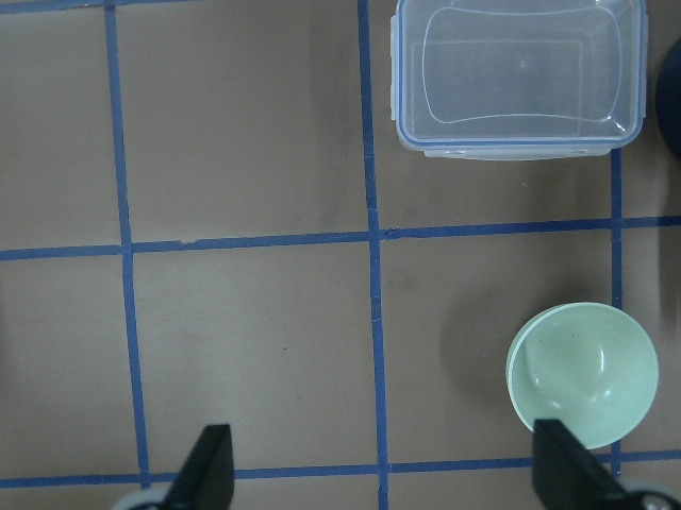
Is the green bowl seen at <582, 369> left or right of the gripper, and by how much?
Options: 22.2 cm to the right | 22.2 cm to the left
22.2 cm to the right
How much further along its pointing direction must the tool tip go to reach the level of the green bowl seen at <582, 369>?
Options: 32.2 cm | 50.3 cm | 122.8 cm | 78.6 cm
32.2 cm
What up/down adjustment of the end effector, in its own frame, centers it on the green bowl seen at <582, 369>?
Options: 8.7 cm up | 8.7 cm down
8.7 cm down
